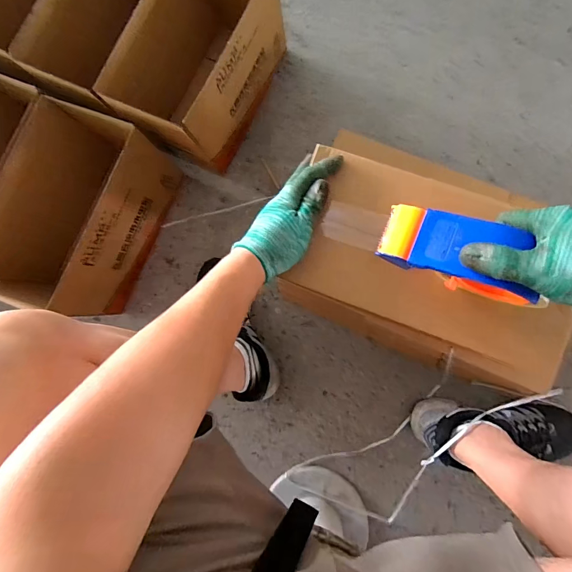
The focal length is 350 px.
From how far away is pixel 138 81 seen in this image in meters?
0.657

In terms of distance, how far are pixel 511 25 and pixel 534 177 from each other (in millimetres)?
347

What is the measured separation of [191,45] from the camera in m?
0.720

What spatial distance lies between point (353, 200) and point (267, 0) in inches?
17.79

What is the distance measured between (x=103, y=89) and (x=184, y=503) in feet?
2.102

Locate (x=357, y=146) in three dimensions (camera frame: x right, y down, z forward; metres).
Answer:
(0.139, -0.270, 0.658)

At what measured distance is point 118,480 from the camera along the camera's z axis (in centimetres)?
23.7

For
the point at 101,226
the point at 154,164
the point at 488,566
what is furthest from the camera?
the point at 154,164

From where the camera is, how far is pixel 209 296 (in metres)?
0.326

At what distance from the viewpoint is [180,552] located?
13.57 inches

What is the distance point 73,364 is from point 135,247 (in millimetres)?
428

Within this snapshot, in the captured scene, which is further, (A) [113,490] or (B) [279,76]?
(B) [279,76]

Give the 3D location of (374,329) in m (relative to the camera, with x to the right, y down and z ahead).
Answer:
(0.167, 0.078, 0.668)

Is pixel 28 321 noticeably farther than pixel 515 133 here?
No

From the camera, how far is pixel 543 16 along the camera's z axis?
69.7cm

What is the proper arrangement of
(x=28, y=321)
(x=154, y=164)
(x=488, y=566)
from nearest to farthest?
(x=28, y=321) < (x=488, y=566) < (x=154, y=164)

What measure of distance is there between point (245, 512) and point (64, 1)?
35.69 inches

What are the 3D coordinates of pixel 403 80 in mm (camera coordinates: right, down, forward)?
(257, -450, 732)

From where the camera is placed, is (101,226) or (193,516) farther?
(101,226)

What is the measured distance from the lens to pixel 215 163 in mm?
732

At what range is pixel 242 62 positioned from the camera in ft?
1.999

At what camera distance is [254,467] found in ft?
2.428

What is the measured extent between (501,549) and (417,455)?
0.343m
